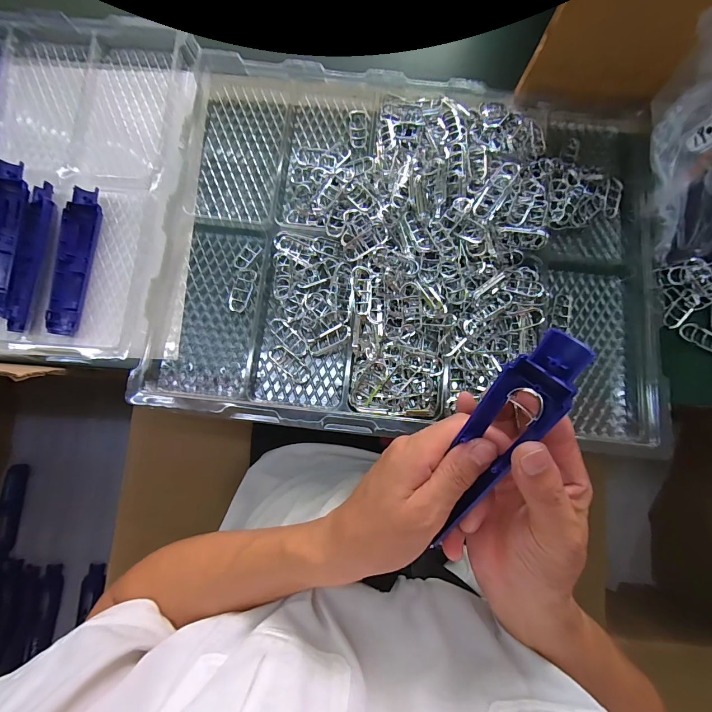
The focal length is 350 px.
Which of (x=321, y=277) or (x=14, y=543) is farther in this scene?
(x=14, y=543)

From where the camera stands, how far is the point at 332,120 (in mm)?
448

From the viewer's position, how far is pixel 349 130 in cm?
44.5

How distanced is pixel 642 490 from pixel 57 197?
4.975ft

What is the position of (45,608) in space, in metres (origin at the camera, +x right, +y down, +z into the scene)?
(-0.551, 0.447, 0.616)

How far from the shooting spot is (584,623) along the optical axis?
25.7 centimetres

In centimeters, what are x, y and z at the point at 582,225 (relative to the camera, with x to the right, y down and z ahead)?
(27.8, -15.9, 42.6)

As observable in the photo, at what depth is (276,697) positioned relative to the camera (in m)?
0.207

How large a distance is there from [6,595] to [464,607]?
83.5 centimetres

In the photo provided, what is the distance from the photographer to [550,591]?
0.707 feet

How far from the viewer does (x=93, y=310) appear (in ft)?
1.295

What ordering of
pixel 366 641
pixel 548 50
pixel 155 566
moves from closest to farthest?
pixel 366 641
pixel 155 566
pixel 548 50

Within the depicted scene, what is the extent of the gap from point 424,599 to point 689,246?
1.550ft

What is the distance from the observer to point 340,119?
447 millimetres

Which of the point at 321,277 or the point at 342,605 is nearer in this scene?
the point at 342,605

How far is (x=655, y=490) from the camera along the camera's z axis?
1043 mm

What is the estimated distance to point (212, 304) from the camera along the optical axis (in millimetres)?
397

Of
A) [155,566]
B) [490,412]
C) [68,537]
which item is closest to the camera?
[490,412]

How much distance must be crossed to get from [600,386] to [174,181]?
540mm

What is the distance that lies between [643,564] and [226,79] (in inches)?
60.62

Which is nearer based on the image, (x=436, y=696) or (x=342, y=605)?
(x=436, y=696)

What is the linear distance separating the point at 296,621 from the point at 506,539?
6.54 inches

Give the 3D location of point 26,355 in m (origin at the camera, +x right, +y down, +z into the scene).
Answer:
(-0.351, -0.001, 0.370)
